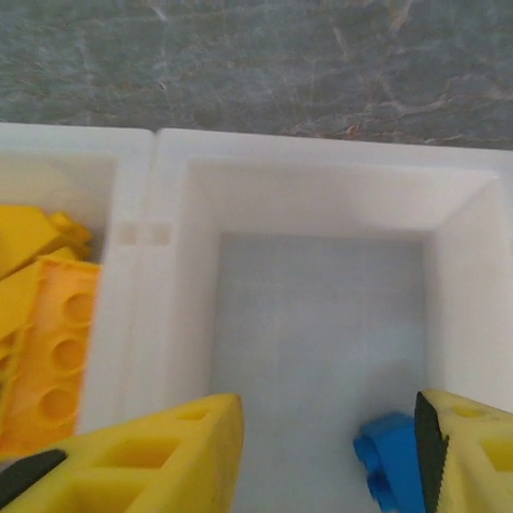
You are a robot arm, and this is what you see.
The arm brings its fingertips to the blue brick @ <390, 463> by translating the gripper 2.6 cm right, 6.5 cm down and 3.8 cm forward.
